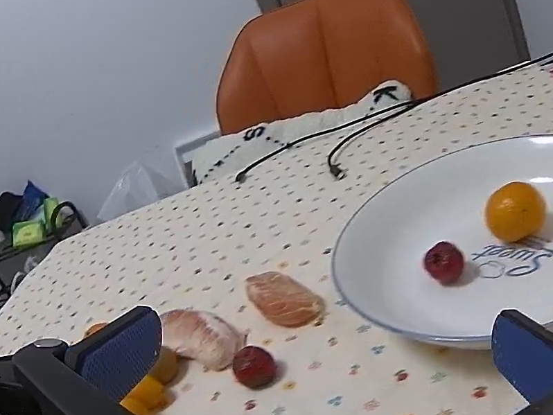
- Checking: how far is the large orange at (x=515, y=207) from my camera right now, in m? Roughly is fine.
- In this image, the depth of the large orange at (x=515, y=207) is roughly 0.29 meters.
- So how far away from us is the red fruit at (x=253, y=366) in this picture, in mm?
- In camera coordinates, the red fruit at (x=253, y=366) has a depth of 284 millimeters.
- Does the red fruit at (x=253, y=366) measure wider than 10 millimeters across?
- yes
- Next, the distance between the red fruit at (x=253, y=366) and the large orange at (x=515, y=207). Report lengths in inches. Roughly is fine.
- The estimated distance from the large orange at (x=515, y=207) to the red fruit at (x=253, y=366) is 7 inches.
